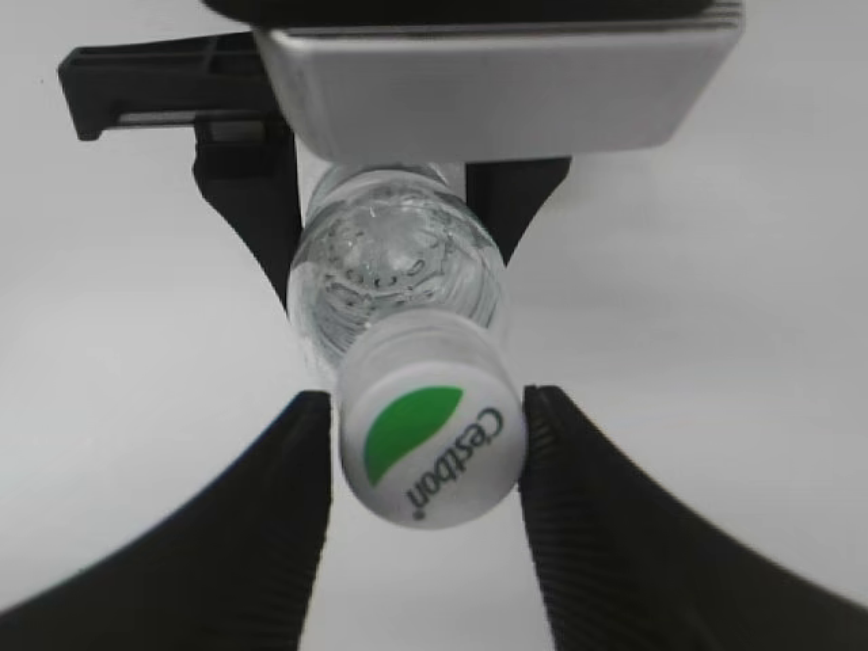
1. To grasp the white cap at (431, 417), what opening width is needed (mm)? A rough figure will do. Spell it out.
Twenty-nine millimetres
